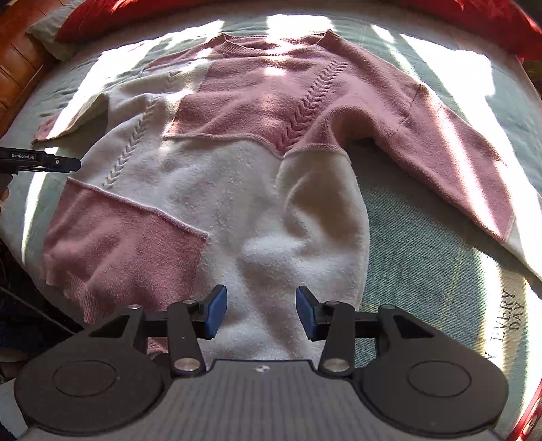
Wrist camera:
range to the surface at (237, 204):
0.239m.
depth diff the surface at (326, 26) - the surface at (466, 170):
0.132m.
depth order the green bedspread located at (423, 254) vs the surface at (154, 216) - farther:
The surface at (154, 216).
closer: the surface at (459, 290) or the surface at (389, 61):
The surface at (459, 290).
the green bedspread located at (423, 254) to the surface at (326, 26) dist:
0.425m.
